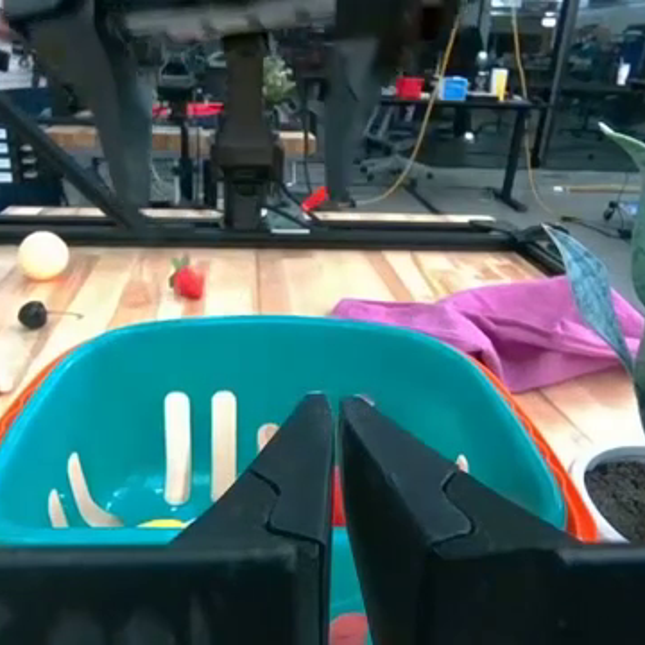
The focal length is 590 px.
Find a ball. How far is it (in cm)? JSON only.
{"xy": [42, 253], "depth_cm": 61.7}
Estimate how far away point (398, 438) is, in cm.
8.7
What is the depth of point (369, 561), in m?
0.084
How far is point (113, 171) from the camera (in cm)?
23.7
